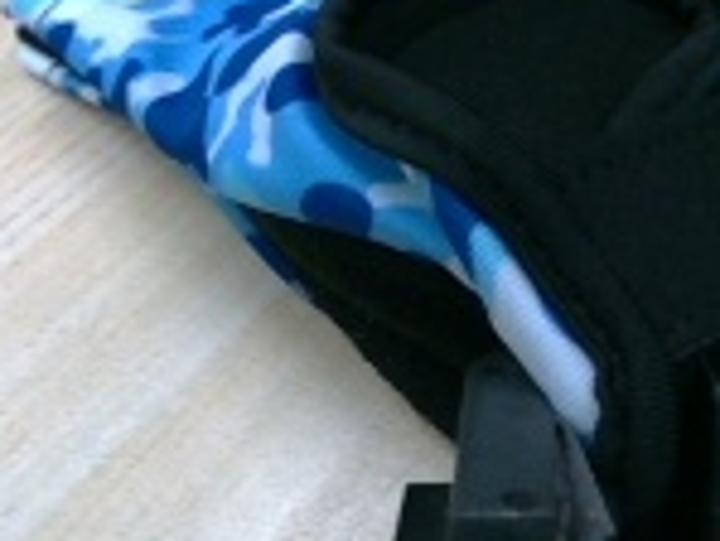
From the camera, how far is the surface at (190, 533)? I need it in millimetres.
115 millimetres.
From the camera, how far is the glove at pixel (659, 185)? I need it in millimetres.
87 millimetres.
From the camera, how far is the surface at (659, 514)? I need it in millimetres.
82 millimetres.
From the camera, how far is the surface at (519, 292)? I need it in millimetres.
84 millimetres.
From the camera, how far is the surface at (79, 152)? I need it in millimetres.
147 millimetres.
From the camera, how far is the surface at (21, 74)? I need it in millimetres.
156 millimetres.
